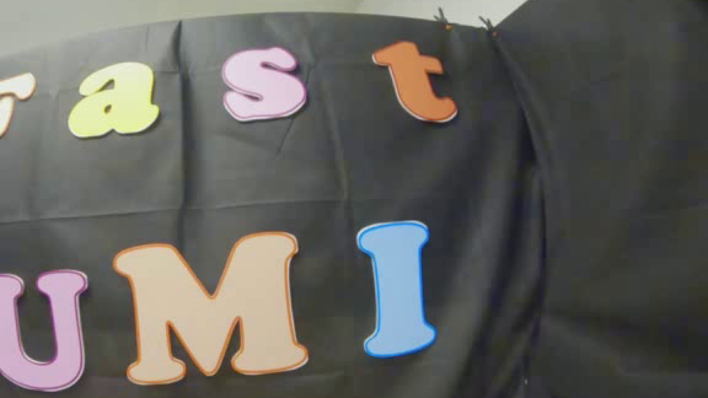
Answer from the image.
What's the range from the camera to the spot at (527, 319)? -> approximately 88.5 cm
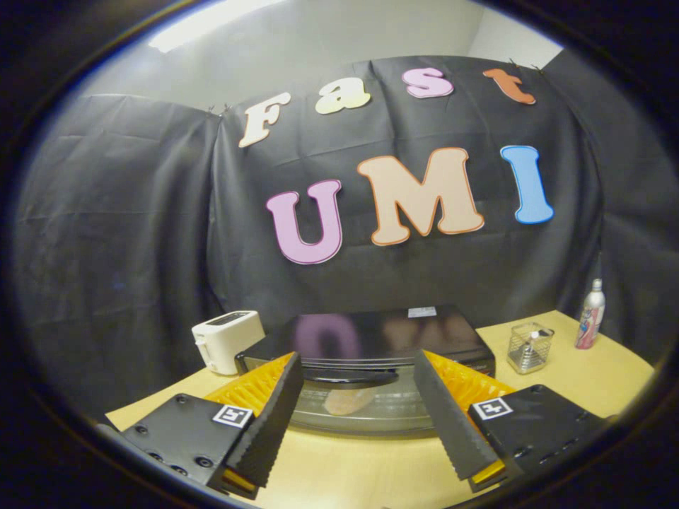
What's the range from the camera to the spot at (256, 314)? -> approximately 65.5 cm
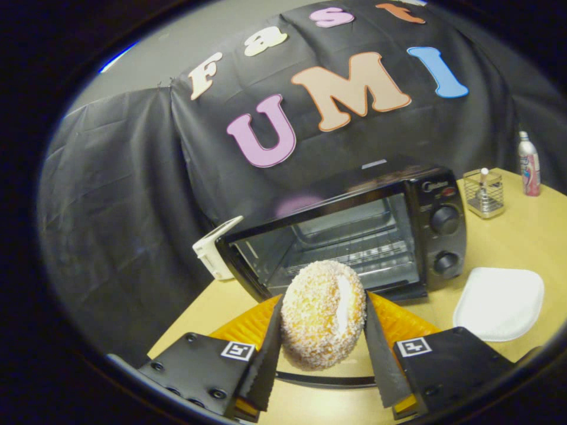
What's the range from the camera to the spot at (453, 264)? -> approximately 15.8 cm
